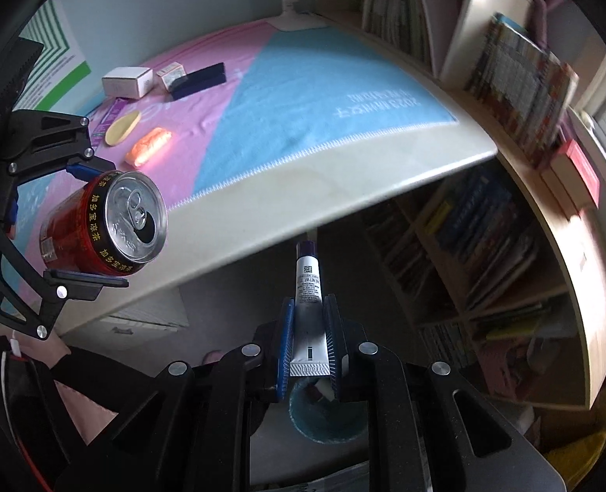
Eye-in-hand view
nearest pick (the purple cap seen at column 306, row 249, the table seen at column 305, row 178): the purple cap
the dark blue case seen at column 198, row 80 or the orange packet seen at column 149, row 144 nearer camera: the orange packet
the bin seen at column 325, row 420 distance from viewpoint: 636mm
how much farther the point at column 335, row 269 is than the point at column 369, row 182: 749mm
